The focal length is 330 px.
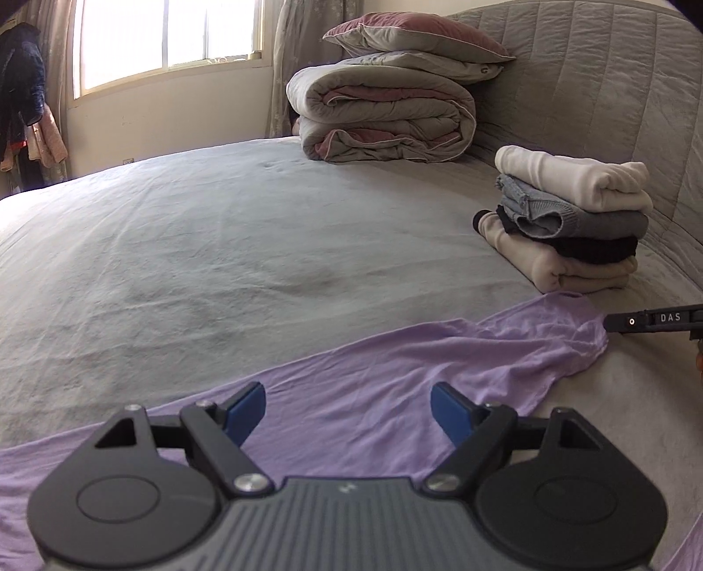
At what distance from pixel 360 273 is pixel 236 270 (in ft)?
0.444

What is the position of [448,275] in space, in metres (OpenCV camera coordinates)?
(0.111, -0.037, 0.344)

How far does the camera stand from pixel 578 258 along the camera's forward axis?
0.295 metres

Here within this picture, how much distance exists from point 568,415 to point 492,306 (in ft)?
0.786

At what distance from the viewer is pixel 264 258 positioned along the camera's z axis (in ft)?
1.193

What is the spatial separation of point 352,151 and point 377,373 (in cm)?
71.5

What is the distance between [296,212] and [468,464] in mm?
467

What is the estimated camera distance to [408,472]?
0.168 meters

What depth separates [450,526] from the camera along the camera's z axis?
0.145 feet

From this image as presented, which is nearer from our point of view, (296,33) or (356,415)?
(356,415)

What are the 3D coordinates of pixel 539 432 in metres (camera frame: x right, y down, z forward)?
(0.061, 0.039, 0.086)

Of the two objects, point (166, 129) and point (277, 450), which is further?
point (166, 129)

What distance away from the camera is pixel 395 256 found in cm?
37.4

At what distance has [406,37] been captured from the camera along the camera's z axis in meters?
0.633

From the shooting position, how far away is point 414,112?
0.762m

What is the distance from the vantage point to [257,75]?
175.7 cm

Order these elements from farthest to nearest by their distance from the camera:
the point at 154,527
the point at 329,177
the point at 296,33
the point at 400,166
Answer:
the point at 296,33 > the point at 400,166 > the point at 329,177 > the point at 154,527

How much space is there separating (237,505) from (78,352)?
28.6cm

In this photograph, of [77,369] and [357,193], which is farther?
[357,193]

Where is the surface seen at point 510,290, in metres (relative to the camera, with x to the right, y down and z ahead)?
(0.178, -0.021, 0.327)

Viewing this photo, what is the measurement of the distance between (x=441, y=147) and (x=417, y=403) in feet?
2.710

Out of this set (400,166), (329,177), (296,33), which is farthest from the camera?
(296,33)

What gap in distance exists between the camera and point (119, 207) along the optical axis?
54.6 centimetres
